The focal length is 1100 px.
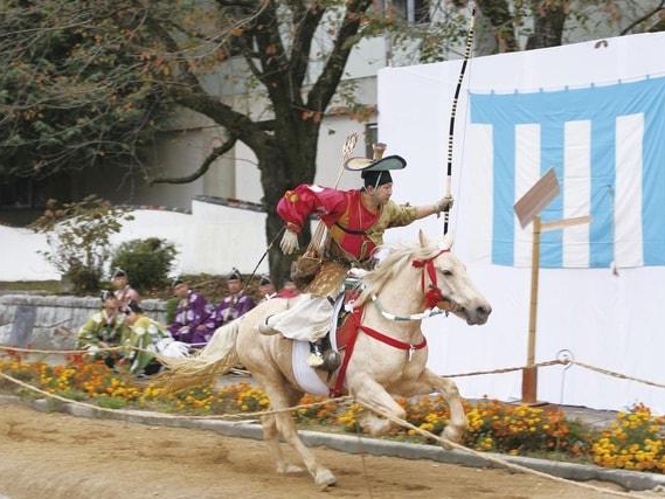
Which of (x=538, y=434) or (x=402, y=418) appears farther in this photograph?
(x=538, y=434)

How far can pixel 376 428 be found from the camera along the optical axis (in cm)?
807

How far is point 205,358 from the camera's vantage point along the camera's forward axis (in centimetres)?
967

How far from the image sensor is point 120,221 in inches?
835

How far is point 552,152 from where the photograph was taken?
11.4 m

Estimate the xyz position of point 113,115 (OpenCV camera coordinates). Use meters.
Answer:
(-3.52, -2.16, 17.62)

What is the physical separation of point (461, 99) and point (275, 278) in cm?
572

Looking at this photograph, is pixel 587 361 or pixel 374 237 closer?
pixel 374 237

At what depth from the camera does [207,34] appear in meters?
16.0

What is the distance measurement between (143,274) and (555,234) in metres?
9.99

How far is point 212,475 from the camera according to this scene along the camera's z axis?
357 inches

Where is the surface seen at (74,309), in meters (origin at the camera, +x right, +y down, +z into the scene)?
(-4.33, 1.00, 18.35)

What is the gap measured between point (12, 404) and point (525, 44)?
884 centimetres

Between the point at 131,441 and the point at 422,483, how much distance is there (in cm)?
353

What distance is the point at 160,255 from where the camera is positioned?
1984 centimetres

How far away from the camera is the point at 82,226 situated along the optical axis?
19287 millimetres

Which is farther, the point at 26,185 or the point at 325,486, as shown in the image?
the point at 26,185

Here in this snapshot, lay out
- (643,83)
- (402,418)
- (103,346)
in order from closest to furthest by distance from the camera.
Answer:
1. (402,418)
2. (643,83)
3. (103,346)

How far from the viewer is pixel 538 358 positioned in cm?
1142

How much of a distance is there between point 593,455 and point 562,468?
1.26 ft

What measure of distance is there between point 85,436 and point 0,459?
4.85 feet

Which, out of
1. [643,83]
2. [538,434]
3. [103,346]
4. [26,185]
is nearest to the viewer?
[538,434]

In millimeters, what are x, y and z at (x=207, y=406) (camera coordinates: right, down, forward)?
(-1376, 1724, 12047)
